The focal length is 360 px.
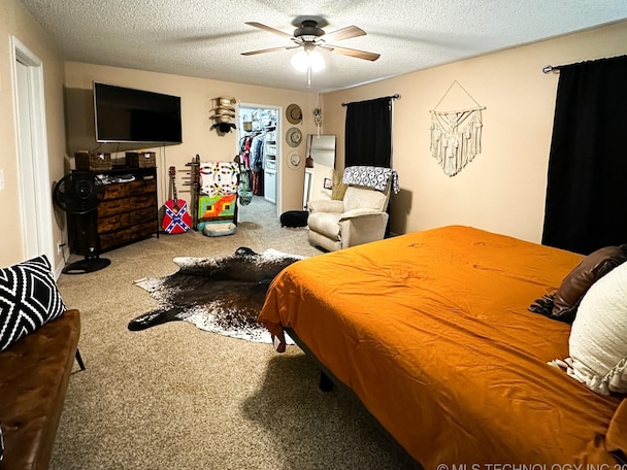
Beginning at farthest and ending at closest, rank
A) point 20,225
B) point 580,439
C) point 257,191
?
point 257,191 > point 20,225 > point 580,439

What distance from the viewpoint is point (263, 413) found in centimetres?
180

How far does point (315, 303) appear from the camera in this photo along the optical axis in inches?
67.9

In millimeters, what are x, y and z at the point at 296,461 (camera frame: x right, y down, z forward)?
(-72, 971, 1531)

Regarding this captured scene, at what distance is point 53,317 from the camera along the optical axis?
1.75 m

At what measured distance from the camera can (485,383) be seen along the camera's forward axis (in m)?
1.04

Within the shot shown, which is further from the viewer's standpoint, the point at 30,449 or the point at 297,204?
the point at 297,204

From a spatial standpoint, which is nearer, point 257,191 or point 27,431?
point 27,431

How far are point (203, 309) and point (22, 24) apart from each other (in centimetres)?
253

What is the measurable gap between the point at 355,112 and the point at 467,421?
5.31 metres

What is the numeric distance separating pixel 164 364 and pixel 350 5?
276 cm

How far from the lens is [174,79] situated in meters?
5.27

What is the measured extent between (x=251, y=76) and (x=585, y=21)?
3.93 meters

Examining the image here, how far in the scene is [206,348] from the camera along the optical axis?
2379 mm

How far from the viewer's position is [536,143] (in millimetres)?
3443

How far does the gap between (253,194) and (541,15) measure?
7400mm

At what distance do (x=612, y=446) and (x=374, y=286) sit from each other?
105 centimetres

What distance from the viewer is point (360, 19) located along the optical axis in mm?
2880

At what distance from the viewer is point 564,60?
317cm

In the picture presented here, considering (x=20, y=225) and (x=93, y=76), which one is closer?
(x=20, y=225)

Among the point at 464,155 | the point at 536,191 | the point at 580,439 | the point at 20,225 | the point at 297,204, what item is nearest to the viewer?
the point at 580,439

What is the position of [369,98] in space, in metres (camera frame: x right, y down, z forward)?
(0.86, -2.08, 5.47)

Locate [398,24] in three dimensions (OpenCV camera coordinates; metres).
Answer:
(0.70, -1.74, 2.95)
